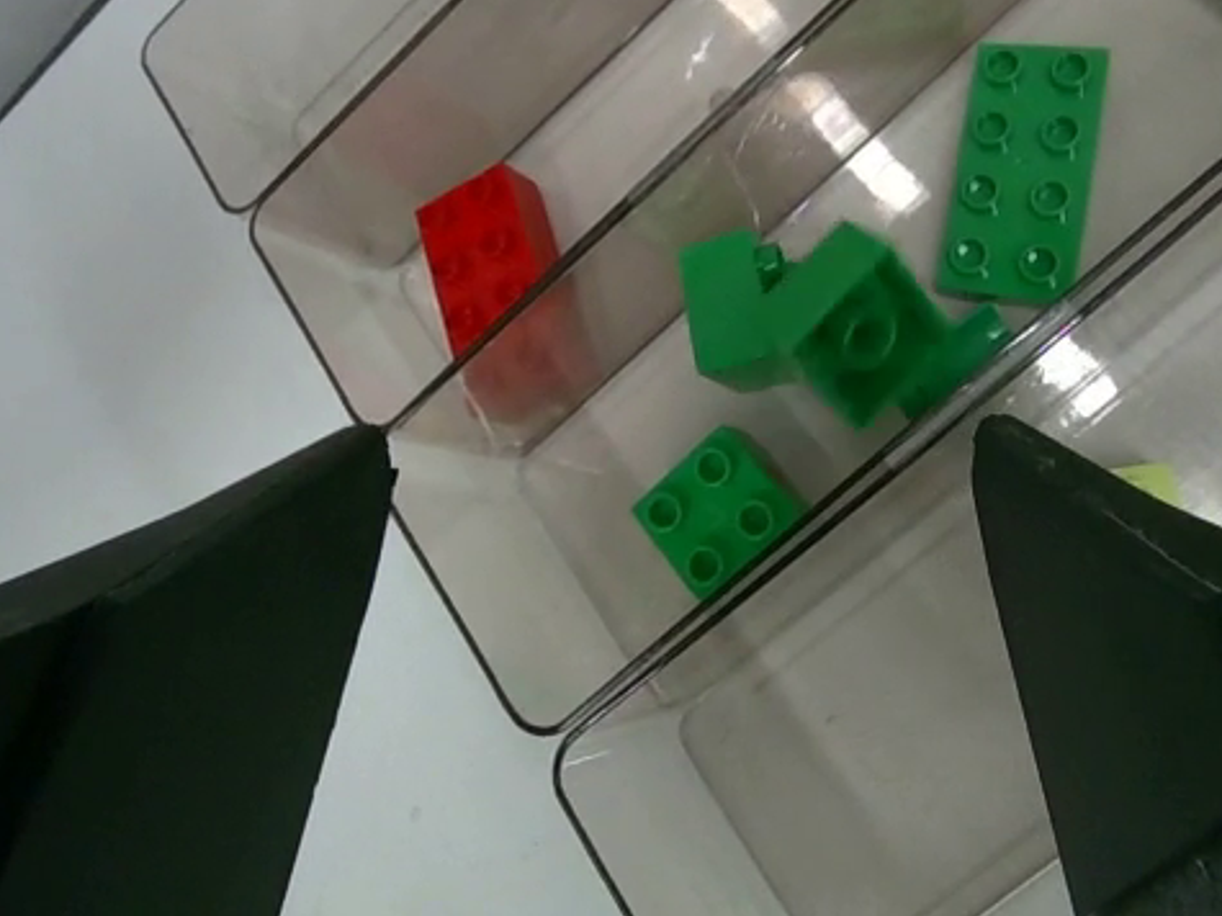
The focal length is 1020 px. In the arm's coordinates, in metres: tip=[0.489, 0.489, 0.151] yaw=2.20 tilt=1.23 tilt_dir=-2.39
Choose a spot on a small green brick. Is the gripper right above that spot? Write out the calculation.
Small green brick: at (719, 510)
Going straight down, the gripper lands at: (845, 527)
Gap right in the image ≈ -0.025 m
Gap up in the image ≈ 0.002 m
Image right, in the arm's axes = (cos(yaw), sin(yaw)) = (cos(2.20), sin(2.20)) = (-0.589, 0.808)
Image up, in the arm's axes = (-sin(yaw), cos(yaw)) = (-0.808, -0.589)
Move = gap right × image right + gap up × image up = -0.025 × (-0.589, 0.808) + 0.002 × (-0.808, -0.589) = (0.013, -0.021) m
Target = tip + move = (0.489, 0.489) + (0.013, -0.021) = (0.502, 0.468) m
Length of the move = √(0.013² + (-0.021)²) = 0.025 m
Lined up (within 0.02 m)? 0.025 ≥ 0.02, so no
